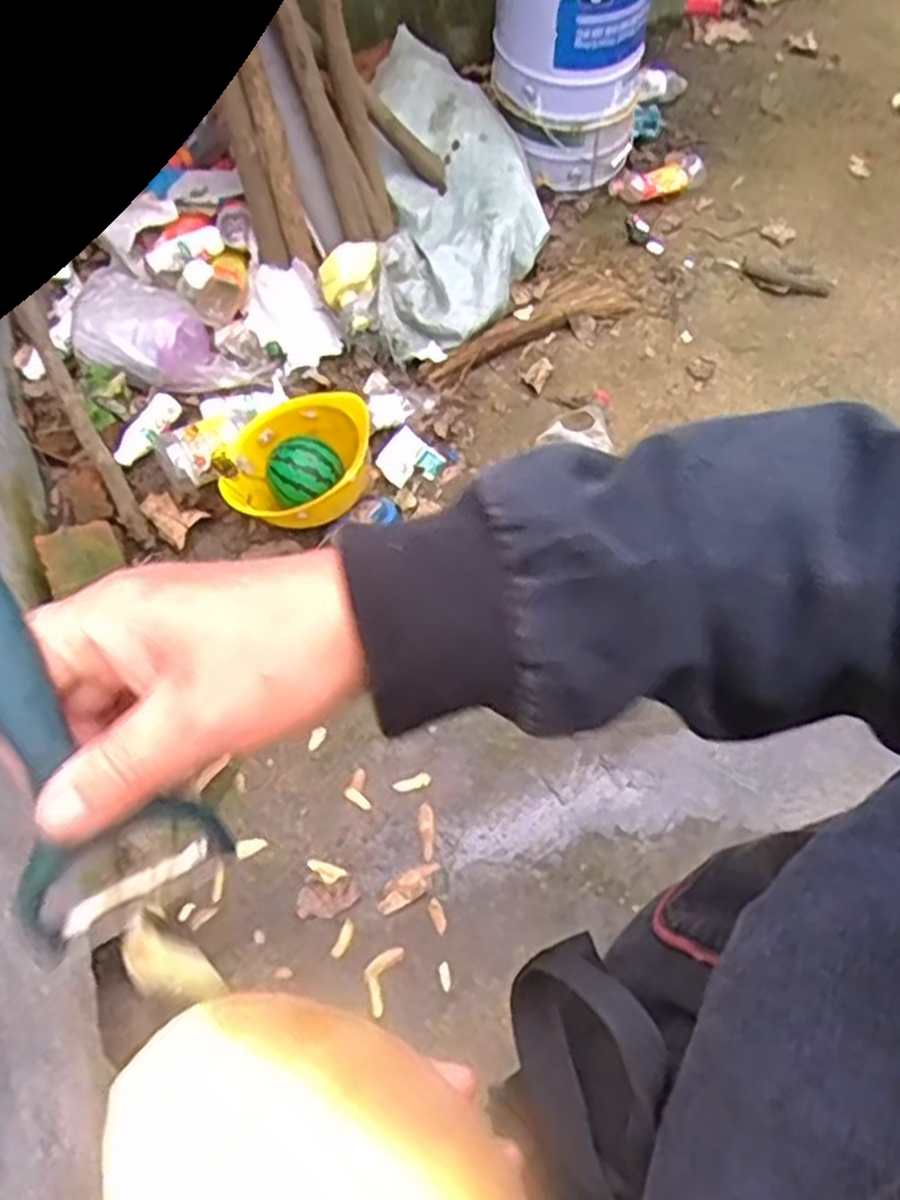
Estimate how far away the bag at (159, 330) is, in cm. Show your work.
Edges: (76, 299), (271, 377)
Physical size ~ 36.3 cm
Size in pixels = sqrt((271 - 76)**2 + (377 - 299)**2) = 210 px
Focal length ~ 860 px
Depth = focal length * physical size / size in pixels = 860 * 36.3 / 210 = 148.7 cm
